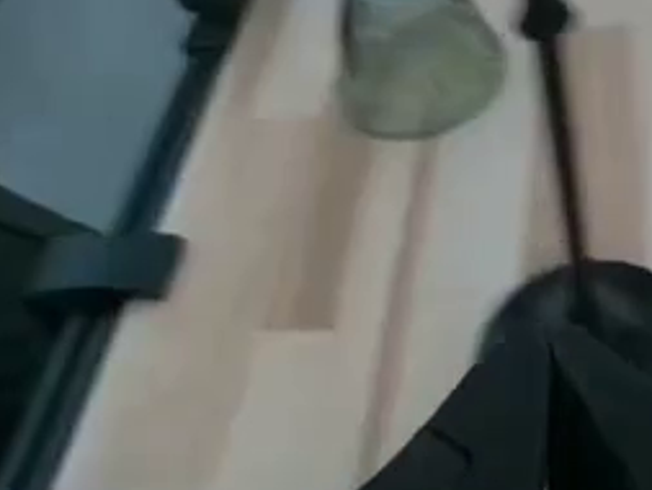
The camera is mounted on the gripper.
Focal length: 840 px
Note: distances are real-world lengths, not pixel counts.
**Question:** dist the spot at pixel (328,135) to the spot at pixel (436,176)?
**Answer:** 53 millimetres.

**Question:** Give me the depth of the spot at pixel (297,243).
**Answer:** 301 millimetres.

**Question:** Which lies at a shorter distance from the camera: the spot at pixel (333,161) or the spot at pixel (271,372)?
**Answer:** The spot at pixel (271,372).

